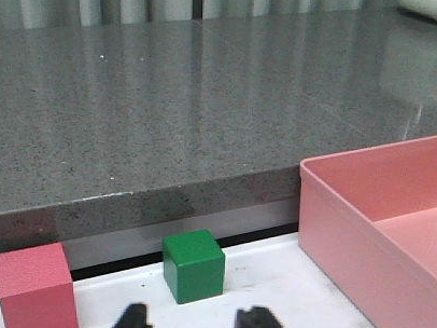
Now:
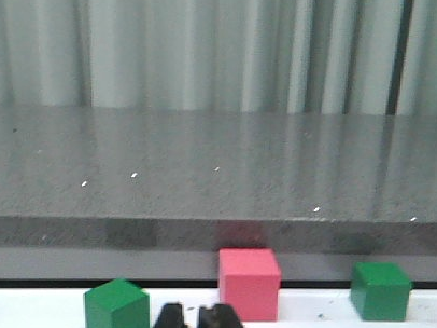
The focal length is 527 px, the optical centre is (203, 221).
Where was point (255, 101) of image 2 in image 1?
[40, 11]
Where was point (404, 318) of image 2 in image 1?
[221, 290]
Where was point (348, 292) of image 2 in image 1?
[161, 268]
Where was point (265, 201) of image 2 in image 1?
[47, 175]
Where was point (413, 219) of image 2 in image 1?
[223, 173]
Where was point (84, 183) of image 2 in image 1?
out of view
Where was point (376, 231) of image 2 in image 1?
[182, 196]
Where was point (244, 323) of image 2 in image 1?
out of view
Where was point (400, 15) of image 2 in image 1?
out of view
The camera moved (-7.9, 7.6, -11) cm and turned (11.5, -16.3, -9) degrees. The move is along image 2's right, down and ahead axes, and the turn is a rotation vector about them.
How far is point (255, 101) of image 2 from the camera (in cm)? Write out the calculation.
Match in image 1: (40, 11)
Lens distortion: small
With the camera's turn undone = (40, 11) rotated by (-11.5, 16.3, 9) degrees = (223, 122)
Disparity in x = 223 - 255 = -32 px
Pixels from centre = 223 - 203 = 20 px
Depth = (focal length × move right - pixels from centre × move ahead) / disparity = (527 × (-7.9) - 20 × (-11)) / (-32) = (-4163.3 - (-220)) / (-32) = -3943.3 / (-32) = 123.2 cm
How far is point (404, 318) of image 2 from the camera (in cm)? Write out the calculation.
Match in image 1: (221, 290)
Lens distortion: small
With the camera's turn undone = (221, 290) rotated by (-11.5, 16.3, 9) degrees = (360, 424)
Disparity in y = 424 - 318 = 106 px
Pixels from centre = 424 - 221 = 203 px
Depth = (focal length × move down - pixels from centre × move ahead) / disparity = (527 × 7.6 - 203 × (-11)) / 106 = (4005.2 - (-2233)) / 106 = 6238.2 / 106 = 58.9 cm
